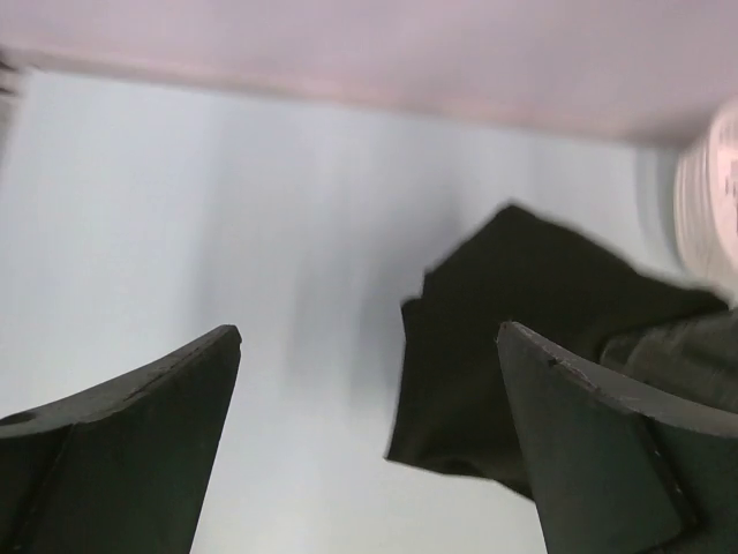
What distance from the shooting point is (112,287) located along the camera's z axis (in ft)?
1.507

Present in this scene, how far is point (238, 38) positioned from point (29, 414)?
0.497 meters

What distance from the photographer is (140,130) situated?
19.94 inches

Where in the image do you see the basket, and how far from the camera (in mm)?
(709, 184), 538 mm

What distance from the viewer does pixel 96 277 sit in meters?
0.460

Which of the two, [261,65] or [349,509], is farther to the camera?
[261,65]

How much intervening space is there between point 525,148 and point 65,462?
0.611 metres

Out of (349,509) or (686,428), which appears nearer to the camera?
(686,428)

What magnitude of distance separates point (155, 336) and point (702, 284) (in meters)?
0.642

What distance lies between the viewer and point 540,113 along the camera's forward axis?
1.913ft

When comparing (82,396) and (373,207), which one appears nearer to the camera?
(82,396)

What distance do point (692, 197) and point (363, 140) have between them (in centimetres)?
41.6

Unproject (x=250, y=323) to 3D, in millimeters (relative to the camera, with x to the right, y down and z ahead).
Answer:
(-128, 45, 471)

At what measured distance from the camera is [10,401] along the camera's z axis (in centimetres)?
42.0

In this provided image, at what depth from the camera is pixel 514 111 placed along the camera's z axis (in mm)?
579

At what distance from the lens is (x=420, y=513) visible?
45.5 centimetres

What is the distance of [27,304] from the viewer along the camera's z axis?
443 millimetres

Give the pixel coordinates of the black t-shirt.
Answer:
(520, 313)

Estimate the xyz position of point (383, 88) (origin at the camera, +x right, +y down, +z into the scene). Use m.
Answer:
(0.013, -0.234, 0.547)
